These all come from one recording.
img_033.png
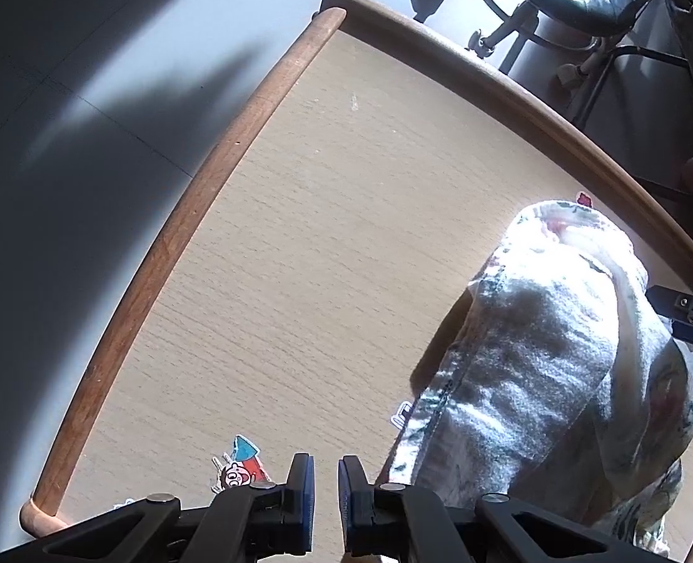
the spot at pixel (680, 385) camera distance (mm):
214
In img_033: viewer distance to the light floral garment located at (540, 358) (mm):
222
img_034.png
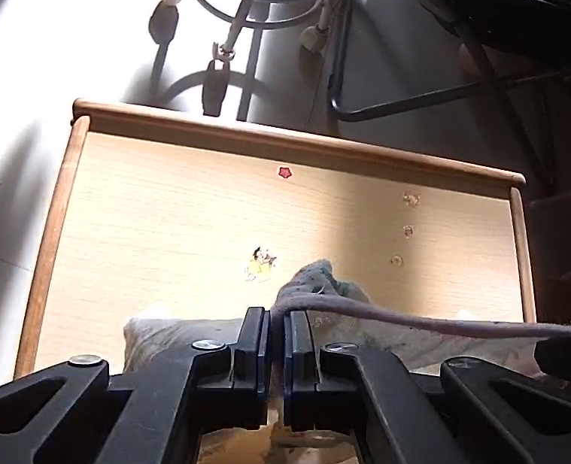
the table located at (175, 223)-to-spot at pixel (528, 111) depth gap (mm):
820
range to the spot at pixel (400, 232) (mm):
564
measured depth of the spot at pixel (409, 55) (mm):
1323
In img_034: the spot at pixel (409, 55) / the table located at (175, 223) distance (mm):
1001
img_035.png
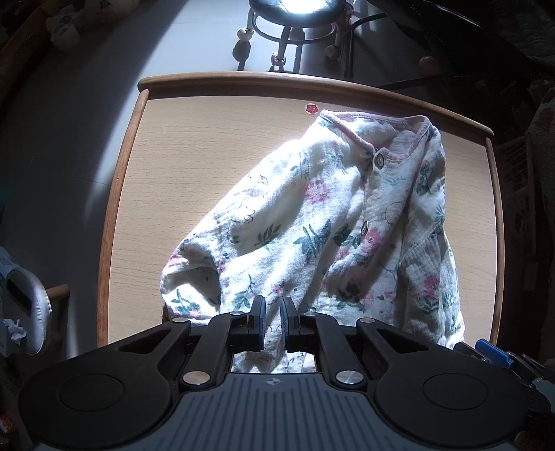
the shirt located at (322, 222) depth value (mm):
216
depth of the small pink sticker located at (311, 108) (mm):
262
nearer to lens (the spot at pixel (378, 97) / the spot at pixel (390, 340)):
spot at pixel (390, 340)
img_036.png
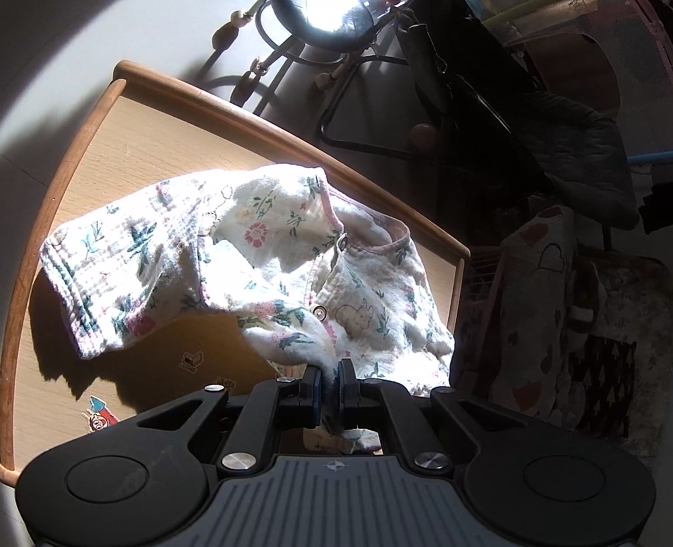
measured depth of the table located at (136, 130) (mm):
221
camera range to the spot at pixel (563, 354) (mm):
1019
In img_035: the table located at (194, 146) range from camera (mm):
254
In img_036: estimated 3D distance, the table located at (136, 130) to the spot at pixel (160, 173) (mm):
47
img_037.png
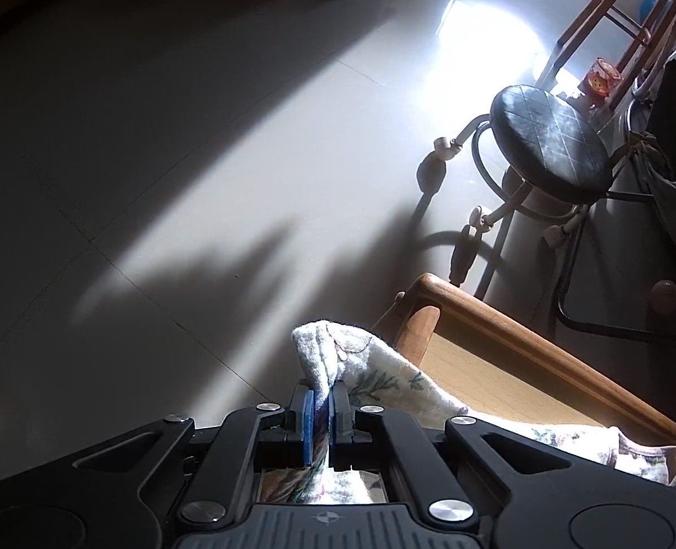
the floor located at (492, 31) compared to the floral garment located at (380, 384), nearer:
floral garment
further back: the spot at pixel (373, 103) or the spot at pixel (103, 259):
spot at pixel (373, 103)
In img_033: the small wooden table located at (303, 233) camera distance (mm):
250
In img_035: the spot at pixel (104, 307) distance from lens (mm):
229
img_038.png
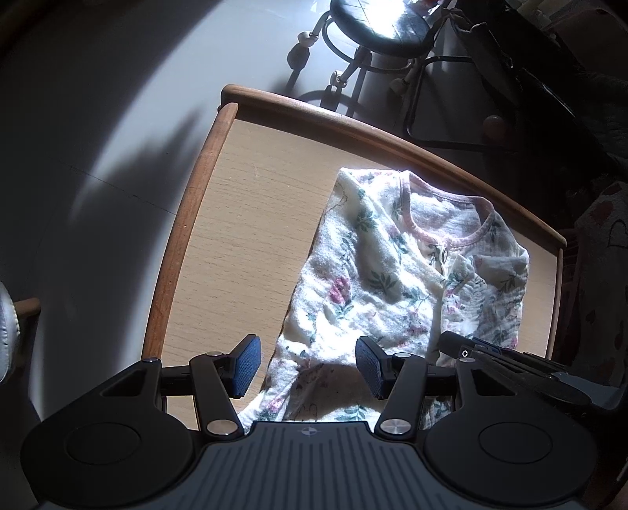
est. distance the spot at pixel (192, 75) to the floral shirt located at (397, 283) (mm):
880
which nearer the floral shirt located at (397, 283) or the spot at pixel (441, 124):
floral shirt located at (397, 283)
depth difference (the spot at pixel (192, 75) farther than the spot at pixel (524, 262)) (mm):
441
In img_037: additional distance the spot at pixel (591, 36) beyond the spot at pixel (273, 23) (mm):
637
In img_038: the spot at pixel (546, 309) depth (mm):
316
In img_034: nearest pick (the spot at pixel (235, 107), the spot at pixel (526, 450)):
spot at pixel (526, 450)
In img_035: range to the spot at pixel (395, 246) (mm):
223
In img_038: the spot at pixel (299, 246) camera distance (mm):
244
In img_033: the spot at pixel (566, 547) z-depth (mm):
69
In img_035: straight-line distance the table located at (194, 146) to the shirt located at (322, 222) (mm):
154
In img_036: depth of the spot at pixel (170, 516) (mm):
38
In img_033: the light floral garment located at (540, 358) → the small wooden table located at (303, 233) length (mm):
140
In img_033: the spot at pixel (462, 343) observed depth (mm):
240
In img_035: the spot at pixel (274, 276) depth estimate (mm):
215
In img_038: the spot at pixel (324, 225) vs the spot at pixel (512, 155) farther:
spot at pixel (512, 155)
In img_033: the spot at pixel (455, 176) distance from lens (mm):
274
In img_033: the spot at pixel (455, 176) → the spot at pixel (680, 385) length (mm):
182
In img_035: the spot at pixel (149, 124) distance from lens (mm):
256
